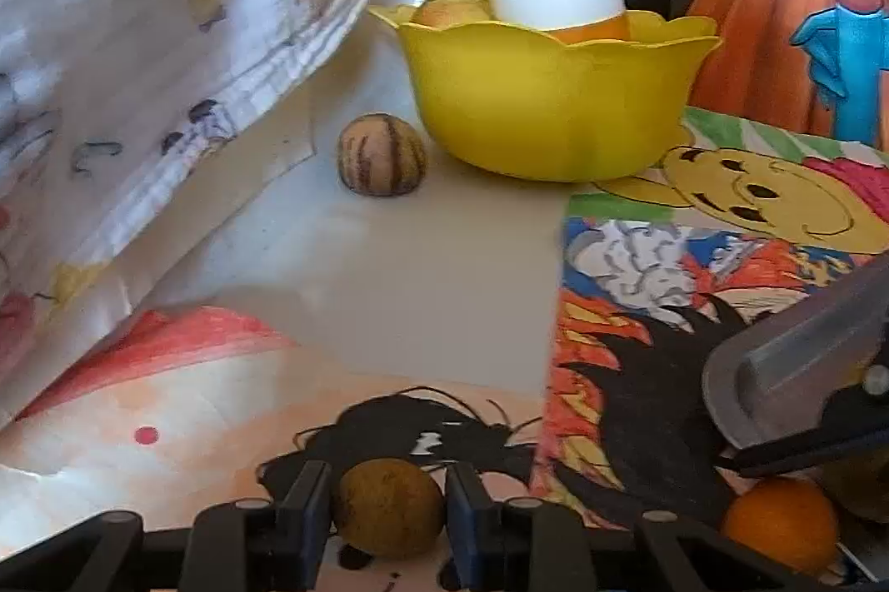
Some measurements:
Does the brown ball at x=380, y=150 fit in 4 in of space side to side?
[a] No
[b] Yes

[b] Yes

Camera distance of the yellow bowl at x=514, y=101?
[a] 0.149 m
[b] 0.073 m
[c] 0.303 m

[c] 0.303 m

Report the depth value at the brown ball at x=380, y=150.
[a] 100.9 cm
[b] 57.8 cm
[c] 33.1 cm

[c] 33.1 cm

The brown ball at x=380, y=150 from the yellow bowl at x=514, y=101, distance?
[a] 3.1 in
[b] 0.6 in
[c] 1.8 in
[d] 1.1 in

[a] 3.1 in

